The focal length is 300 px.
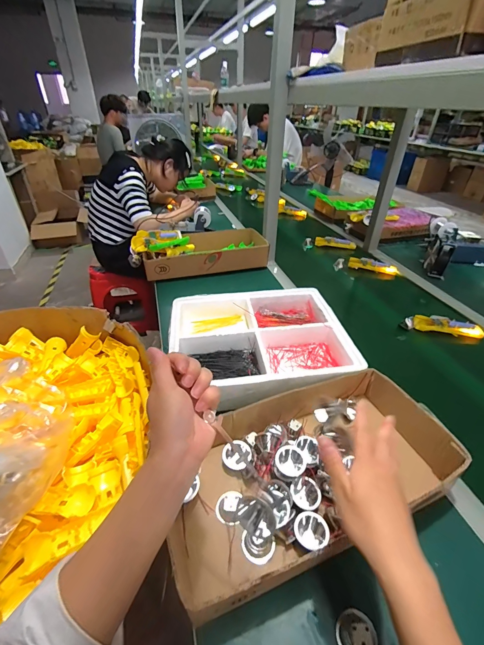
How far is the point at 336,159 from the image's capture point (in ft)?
7.478

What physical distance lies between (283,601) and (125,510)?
252 millimetres

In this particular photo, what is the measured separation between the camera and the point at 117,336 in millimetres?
784

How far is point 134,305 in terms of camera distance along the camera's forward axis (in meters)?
1.994

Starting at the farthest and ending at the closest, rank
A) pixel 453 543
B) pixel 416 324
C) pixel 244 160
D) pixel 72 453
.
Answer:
pixel 244 160, pixel 416 324, pixel 72 453, pixel 453 543

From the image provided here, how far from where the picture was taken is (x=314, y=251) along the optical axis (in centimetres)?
127.4

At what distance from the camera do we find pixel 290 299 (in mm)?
811

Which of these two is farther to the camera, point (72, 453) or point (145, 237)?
point (145, 237)

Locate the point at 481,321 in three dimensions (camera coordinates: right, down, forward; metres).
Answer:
(0.679, -0.004, 0.861)

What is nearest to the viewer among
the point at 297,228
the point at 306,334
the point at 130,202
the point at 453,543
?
the point at 453,543

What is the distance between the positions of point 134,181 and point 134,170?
0.142ft

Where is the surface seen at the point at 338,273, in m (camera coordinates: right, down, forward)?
(0.421, -0.214, 1.323)

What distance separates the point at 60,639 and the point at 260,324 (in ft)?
1.937

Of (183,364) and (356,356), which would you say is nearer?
(183,364)

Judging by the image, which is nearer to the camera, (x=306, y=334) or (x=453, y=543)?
(x=453, y=543)

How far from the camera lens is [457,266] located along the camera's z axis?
1.109 meters

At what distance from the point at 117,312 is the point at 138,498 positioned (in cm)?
189.3

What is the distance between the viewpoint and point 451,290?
105.6 centimetres

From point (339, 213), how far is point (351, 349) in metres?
1.004

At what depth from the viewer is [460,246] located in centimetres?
110.7

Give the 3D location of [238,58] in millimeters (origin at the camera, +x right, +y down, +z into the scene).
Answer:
(-26, -1779, 2047)

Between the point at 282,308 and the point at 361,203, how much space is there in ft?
3.139

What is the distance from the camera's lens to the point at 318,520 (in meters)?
0.404
